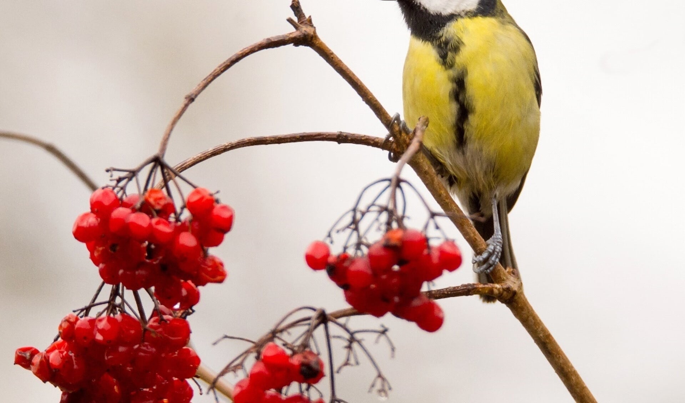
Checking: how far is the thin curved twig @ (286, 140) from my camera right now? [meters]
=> The camera is 0.459 m from the thin curved twig @ (286, 140).
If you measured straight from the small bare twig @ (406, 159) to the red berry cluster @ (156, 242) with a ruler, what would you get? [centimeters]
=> Around 9.9 cm.
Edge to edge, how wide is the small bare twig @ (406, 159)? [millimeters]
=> 3 mm wide.
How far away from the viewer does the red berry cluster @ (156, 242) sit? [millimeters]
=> 409 mm from the camera.
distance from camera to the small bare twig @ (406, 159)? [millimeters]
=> About 393 mm from the camera.
